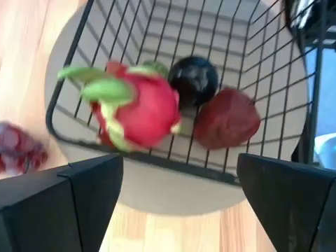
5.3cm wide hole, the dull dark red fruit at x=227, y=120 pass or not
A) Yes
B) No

B

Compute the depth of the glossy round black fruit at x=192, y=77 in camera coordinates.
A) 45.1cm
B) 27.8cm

B

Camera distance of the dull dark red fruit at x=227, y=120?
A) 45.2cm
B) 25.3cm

B

